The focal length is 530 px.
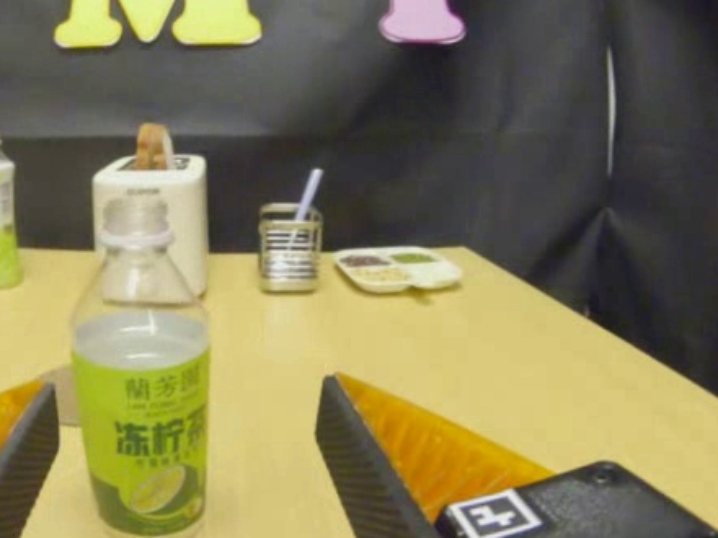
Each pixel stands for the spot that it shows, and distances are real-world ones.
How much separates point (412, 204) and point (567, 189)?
1.098ft

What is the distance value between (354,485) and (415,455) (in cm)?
1.7

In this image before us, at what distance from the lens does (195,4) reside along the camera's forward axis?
2.369 feet

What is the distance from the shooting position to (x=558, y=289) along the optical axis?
104.8cm

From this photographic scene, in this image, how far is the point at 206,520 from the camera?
258 mm

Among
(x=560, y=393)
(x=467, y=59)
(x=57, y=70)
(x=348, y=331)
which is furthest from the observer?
(x=467, y=59)

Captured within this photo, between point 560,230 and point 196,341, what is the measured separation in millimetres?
929

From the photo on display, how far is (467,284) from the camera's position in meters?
0.69

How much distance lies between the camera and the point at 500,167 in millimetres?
940

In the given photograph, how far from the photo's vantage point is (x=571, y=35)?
0.89 metres

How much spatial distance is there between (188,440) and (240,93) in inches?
27.77

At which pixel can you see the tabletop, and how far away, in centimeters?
(524, 364), 46.7 centimeters

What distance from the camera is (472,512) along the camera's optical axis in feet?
0.28

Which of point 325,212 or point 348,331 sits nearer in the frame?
point 348,331

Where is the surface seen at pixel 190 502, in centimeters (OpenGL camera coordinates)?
(-7.2, -13.9, -23.1)

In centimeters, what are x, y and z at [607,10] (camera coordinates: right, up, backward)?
(57.0, 54.8, -87.6)

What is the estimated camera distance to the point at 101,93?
28.07 inches

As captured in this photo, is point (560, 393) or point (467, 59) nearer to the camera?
point (560, 393)
